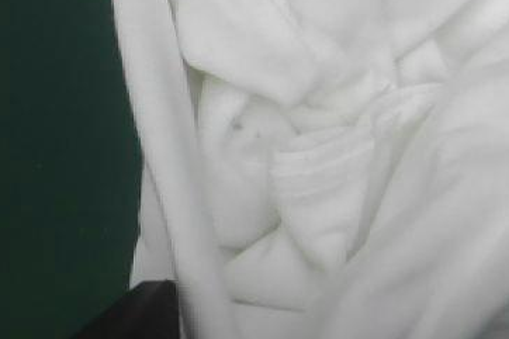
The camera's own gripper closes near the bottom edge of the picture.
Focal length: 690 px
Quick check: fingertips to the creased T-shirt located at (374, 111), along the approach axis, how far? 5 centimetres.
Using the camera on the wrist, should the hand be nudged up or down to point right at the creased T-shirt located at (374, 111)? Up.
